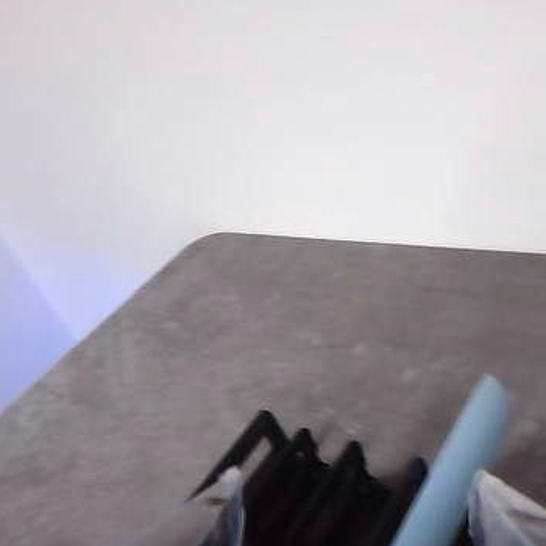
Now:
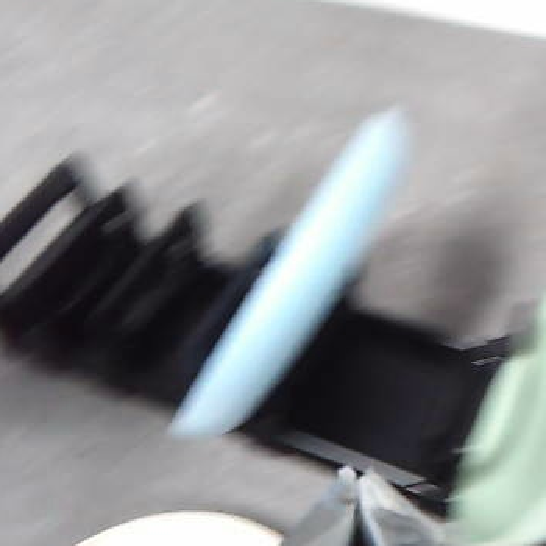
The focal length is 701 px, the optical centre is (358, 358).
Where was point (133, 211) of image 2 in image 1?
[314, 442]
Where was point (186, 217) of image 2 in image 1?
[353, 448]
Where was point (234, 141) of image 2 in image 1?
[390, 374]
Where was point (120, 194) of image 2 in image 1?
[306, 435]
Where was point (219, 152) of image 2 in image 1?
[378, 385]
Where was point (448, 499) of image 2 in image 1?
out of view
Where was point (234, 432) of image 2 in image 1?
out of view
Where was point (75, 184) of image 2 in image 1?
[273, 428]
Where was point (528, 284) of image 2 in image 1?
out of view
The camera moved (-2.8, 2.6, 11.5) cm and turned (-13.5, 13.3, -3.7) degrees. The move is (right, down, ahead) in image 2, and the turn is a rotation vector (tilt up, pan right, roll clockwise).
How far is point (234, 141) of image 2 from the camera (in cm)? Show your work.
Match in image 1: (390, 374)
Lens distortion: small
With the camera's turn undone = (390, 374) rotated by (13.5, -13.3, 3.7) degrees = (228, 201)
Disparity in y = 201 - 141 = 60 px
Pixels from centre = 201 - 358 = -157 px
Depth = (focal length * move down - pixels from centre * move ahead) / disparity = (701 * 2.6 - (-157) * 11.5) / 60 = (1822.6 - (-1805.5)) / 60 = 3628.1 / 60 = 60.5 cm
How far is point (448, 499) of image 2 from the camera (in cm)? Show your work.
Match in image 1: out of view, so can't triangulate
Depth ~ 38.4 cm
